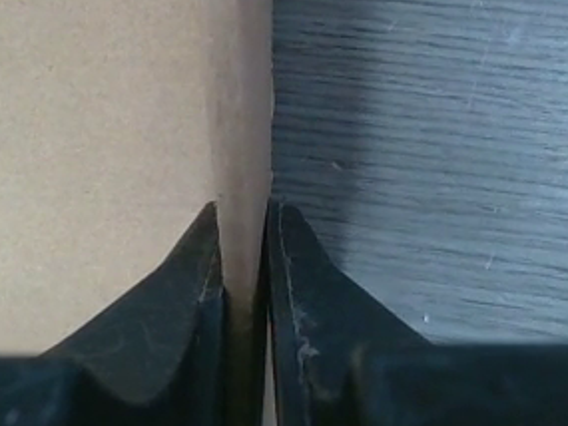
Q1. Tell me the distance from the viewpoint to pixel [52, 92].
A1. approximately 0.155 m

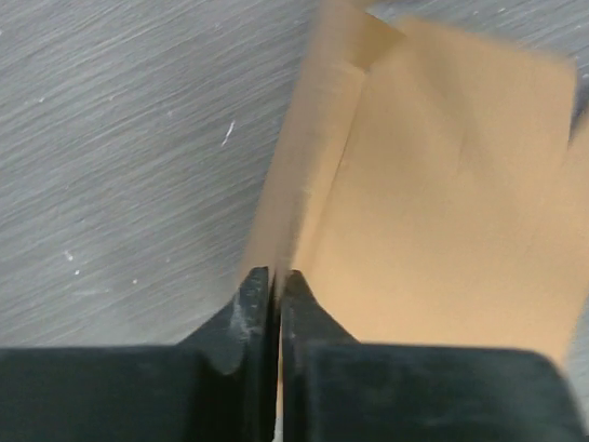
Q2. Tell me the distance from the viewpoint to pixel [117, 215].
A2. approximately 0.379 m

